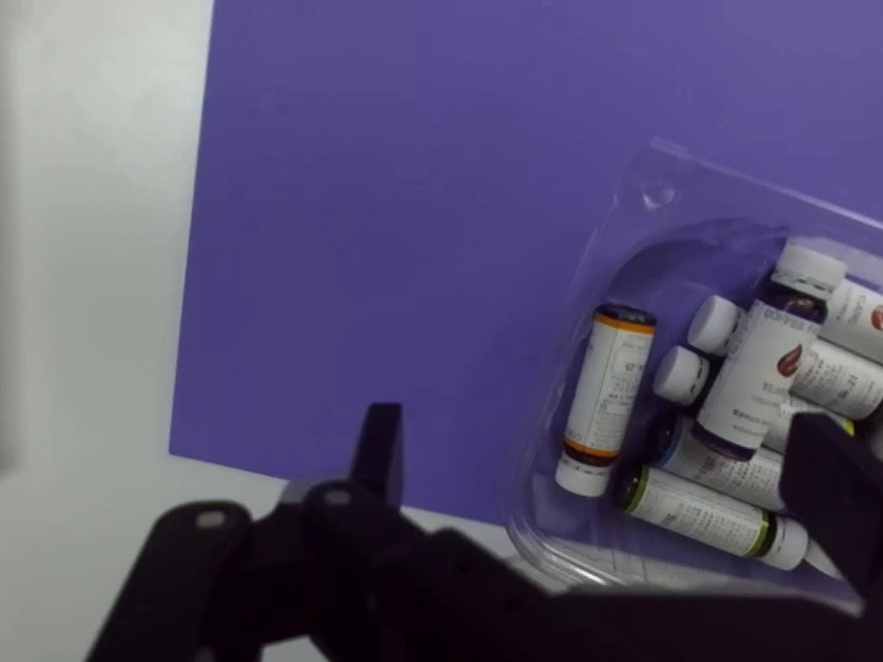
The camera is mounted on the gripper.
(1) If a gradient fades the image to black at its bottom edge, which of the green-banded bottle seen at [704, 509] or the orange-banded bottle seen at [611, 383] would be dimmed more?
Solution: the green-banded bottle
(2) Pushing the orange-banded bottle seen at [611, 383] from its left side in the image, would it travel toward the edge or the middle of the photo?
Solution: the edge
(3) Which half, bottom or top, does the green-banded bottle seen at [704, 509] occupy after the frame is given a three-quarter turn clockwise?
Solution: top
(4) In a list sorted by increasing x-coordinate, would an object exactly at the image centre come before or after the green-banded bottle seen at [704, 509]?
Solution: before
